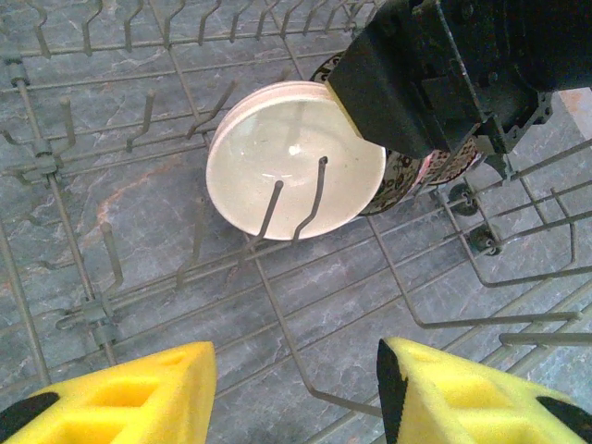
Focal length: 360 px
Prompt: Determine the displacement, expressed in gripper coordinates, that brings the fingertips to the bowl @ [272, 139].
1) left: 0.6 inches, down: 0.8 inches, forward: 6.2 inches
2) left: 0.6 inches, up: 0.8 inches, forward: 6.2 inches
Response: 2

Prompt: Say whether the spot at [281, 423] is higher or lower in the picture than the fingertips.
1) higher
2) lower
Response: 2

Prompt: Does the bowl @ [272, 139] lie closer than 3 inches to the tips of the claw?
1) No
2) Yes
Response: 1

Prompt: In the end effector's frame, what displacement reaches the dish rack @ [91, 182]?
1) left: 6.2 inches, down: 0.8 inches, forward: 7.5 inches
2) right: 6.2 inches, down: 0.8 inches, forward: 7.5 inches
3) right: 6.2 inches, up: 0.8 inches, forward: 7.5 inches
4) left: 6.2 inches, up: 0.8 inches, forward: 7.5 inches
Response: 1

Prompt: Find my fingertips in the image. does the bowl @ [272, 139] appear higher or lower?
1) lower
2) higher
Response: 2

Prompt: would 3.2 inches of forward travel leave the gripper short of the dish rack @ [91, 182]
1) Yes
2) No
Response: 1

